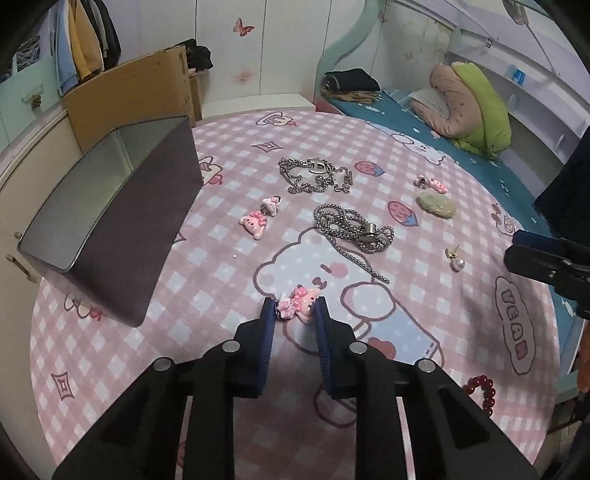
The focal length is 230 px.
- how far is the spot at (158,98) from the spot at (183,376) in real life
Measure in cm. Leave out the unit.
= 81.3
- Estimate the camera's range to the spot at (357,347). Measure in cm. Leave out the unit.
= 7.8
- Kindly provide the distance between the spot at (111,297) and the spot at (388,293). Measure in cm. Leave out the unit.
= 16.4
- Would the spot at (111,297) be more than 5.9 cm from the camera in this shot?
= yes
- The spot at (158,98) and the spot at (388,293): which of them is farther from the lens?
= spot at (158,98)
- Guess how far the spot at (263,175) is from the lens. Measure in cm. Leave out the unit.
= 20.1
